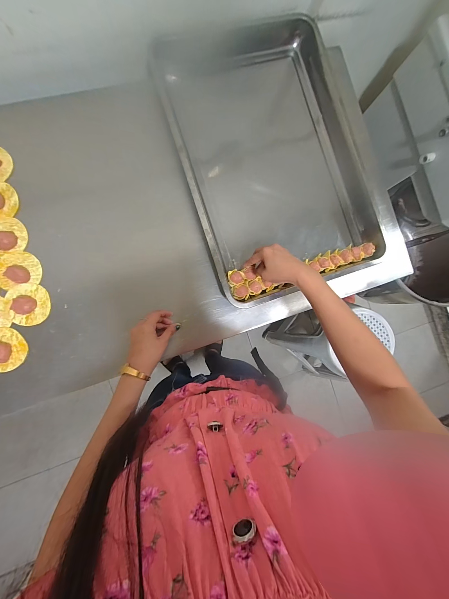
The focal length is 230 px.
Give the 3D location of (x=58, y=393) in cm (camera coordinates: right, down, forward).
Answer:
(-33.2, 18.7, 45.4)

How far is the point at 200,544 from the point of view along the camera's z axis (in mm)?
145

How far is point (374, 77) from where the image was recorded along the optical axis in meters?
0.721

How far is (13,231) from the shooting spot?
458 mm

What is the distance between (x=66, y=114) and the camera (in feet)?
1.850

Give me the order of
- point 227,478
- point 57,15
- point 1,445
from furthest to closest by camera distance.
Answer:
point 1,445 > point 57,15 > point 227,478

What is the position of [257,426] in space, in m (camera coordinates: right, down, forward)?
(0.032, 0.125, 0.223)

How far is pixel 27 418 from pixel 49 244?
118.4 centimetres

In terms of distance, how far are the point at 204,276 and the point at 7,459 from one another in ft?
4.910

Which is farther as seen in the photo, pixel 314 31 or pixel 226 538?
pixel 314 31

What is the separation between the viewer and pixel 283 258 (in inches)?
15.77

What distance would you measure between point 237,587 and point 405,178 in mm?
973

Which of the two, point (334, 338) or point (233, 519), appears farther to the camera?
point (334, 338)

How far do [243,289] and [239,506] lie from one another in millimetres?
361

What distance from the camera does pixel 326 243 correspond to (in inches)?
21.65

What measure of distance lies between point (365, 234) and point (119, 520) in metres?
0.660

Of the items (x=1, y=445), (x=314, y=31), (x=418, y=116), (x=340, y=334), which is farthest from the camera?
(x=1, y=445)

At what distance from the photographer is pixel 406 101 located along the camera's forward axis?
64.1 centimetres

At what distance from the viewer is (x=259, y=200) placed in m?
0.529

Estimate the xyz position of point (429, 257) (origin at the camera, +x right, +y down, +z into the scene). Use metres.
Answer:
(0.933, -0.192, 1.037)

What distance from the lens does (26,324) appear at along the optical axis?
0.458 m

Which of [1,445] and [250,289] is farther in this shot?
[1,445]

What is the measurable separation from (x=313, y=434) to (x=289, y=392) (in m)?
1.324
